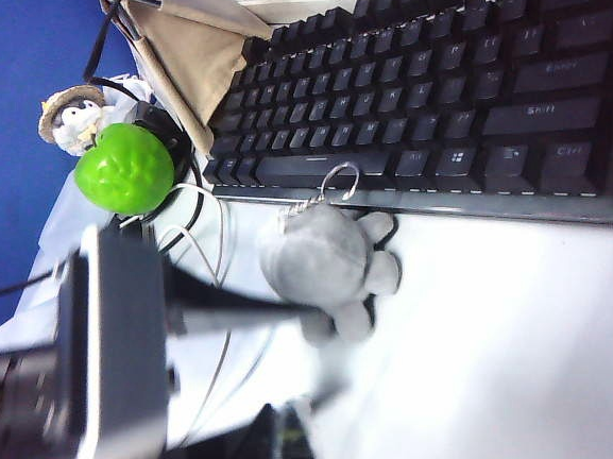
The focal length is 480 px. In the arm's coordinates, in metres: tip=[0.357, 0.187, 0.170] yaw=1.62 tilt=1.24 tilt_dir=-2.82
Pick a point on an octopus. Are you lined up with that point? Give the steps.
Octopus: at (327, 264)
Going straight down, the gripper lands: below the picture
Offset right in the picture ≈ -0.060 m
Offset up in the picture ≈ 0.091 m
Picture right, in the arm's axes = (cos(yaw), sin(yaw)) = (cos(1.62), sin(1.62)) = (-0.049, 0.999)
Picture up, in the arm's axes = (-sin(yaw), cos(yaw)) = (-0.999, -0.049)
Move = offset right × picture right + offset up × picture up = -0.060 × (-0.049, 0.999) + 0.091 × (-0.999, -0.049) = (-0.088, -0.064) m
Target = tip + move = (0.357, 0.187) + (-0.088, -0.064) = (0.269, 0.123) m
Length of the move = √((-0.088)² + (-0.064)²) = 0.109 m
Lined up (within 0.02 m)? 0.109 ≥ 0.02, so no
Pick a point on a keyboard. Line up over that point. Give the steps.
Keyboard: at (455, 84)
Going straight down, the gripper lands: below the picture
Offset right in the picture ≈ 0.019 m
Offset up in the picture ≈ 0.163 m
Picture right, in the arm's axes = (cos(yaw), sin(yaw)) = (cos(1.62), sin(1.62)) = (-0.049, 0.999)
Picture up, in the arm's axes = (-sin(yaw), cos(yaw)) = (-0.999, -0.049)
Move = offset right × picture right + offset up × picture up = 0.019 × (-0.049, 0.999) + 0.163 × (-0.999, -0.049) = (-0.164, 0.011) m
Target = tip + move = (0.357, 0.187) + (-0.164, 0.011) = (0.193, 0.198) m
Length of the move = √((-0.164)² + 0.011²) = 0.164 m
Lined up already (within 0.02 m)? 0.164 ≥ 0.02, so no
